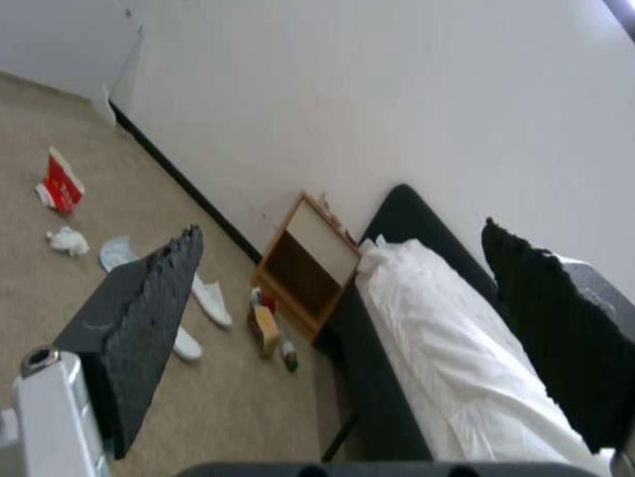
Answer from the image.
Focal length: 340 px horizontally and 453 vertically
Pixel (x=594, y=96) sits 190 cm from the camera.
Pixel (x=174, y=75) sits 188 cm from the camera.
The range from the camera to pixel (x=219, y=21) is 187 cm.
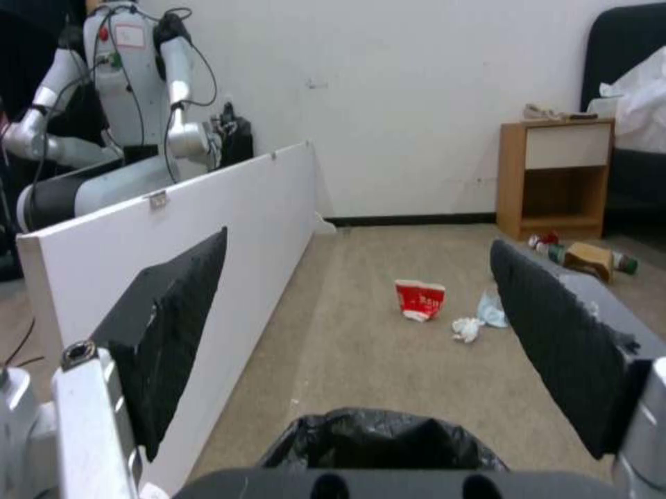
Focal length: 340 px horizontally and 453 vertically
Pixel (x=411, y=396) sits 82 cm from the camera.
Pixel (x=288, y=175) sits 146 cm from the camera.
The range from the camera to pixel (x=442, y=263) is 152 cm.
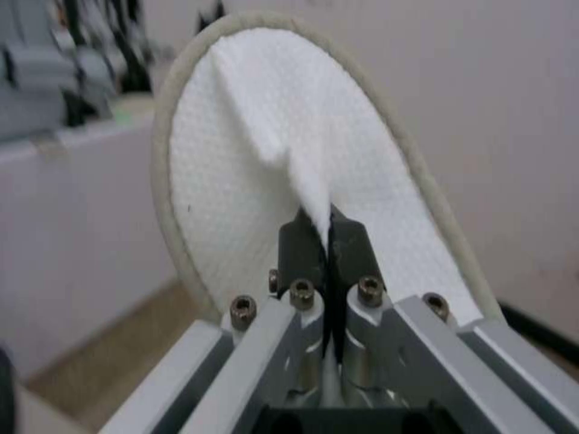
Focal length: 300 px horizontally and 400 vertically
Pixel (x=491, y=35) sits 79 cm from the camera.
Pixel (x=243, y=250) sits 13 cm from the camera.
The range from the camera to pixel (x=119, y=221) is 74 cm.
